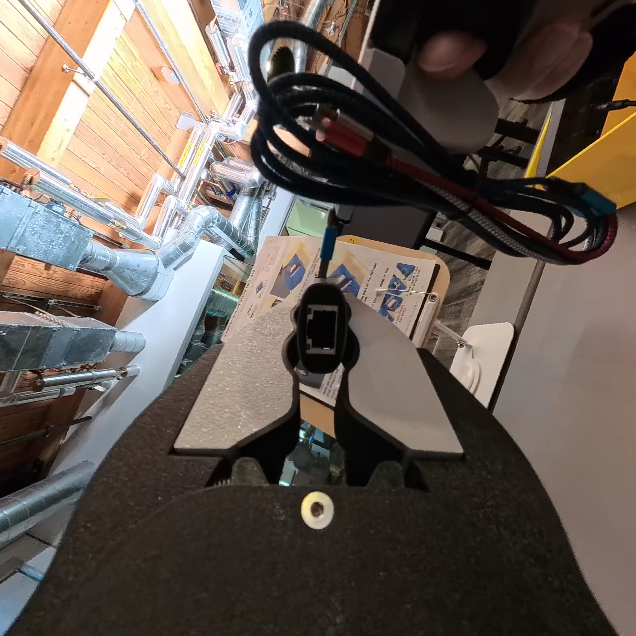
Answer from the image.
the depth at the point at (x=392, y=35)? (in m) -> 0.089 m.
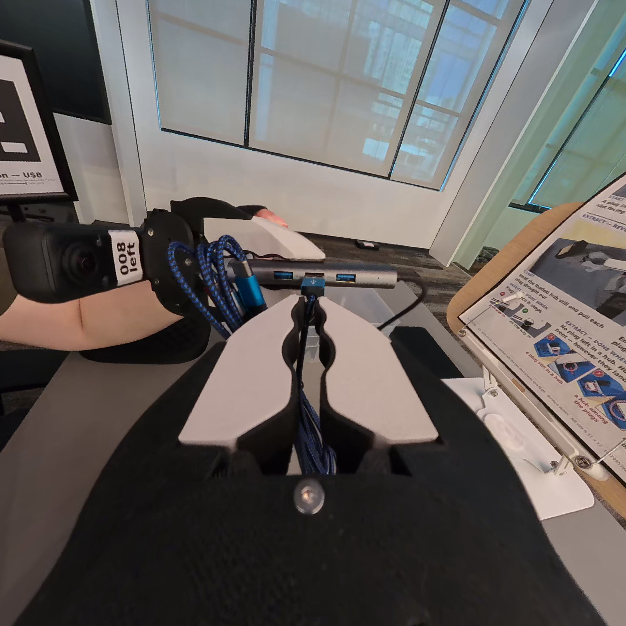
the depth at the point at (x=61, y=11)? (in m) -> 0.851 m.
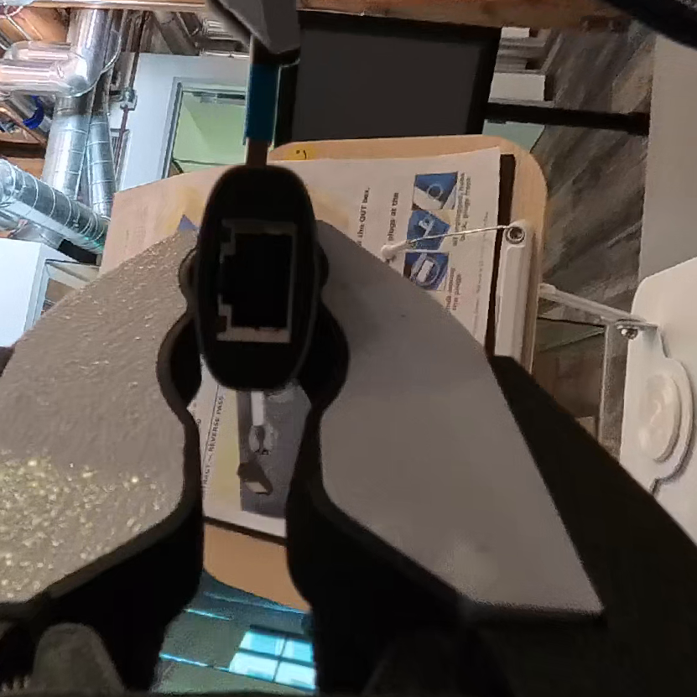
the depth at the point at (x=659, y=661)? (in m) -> 0.067 m.
